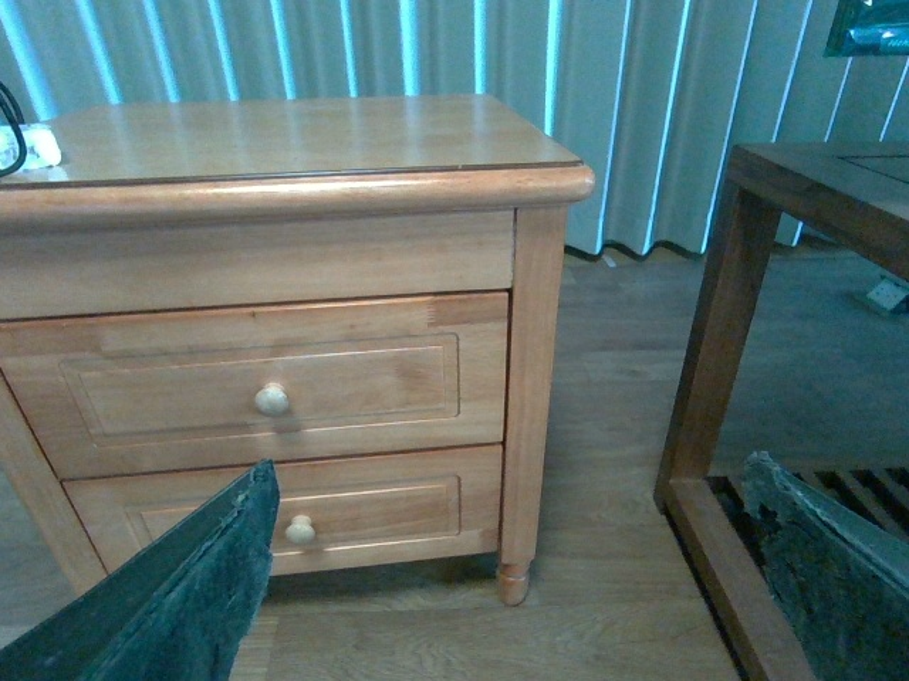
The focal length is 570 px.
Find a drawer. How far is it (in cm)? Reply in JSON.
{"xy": [131, 393], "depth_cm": 42.2}
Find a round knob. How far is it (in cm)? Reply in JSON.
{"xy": [298, 532], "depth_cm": 50.0}
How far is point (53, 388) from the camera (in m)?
0.412
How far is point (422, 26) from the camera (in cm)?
116.2
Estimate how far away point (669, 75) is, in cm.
121.4
